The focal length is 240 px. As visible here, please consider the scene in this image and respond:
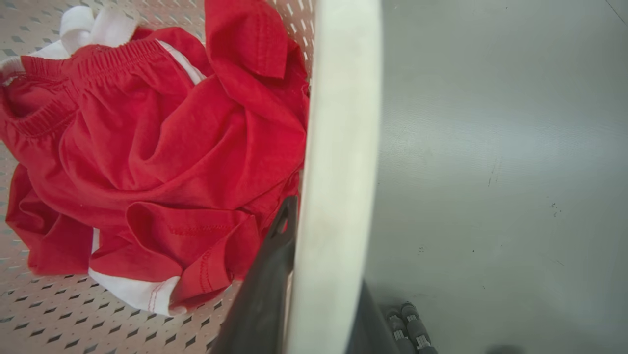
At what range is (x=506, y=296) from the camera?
12.77 inches

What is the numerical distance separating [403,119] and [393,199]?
0.107 m

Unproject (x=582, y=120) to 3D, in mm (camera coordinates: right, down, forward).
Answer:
(322, -92, 274)

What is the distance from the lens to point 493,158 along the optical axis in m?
0.294

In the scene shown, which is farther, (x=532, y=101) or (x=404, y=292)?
(x=404, y=292)

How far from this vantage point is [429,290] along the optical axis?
343 mm

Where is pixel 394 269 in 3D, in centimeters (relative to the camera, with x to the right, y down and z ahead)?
(11.2, 10.3, 34.2)

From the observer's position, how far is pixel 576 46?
0.266 meters

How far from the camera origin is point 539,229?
291 millimetres

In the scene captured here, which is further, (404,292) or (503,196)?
(404,292)

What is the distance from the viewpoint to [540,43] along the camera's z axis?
27.3 cm

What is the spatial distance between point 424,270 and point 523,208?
145 millimetres

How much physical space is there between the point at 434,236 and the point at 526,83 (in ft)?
0.709

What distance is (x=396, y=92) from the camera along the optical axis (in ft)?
1.023

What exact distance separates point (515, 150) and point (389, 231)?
0.184 m

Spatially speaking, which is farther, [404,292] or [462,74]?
[404,292]

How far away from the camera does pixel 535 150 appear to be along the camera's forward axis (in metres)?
0.285

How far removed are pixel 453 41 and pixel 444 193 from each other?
188mm

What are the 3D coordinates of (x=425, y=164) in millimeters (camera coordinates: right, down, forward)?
(143, -42, 315)

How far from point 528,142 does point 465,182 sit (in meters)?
0.086

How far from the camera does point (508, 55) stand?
0.925 feet
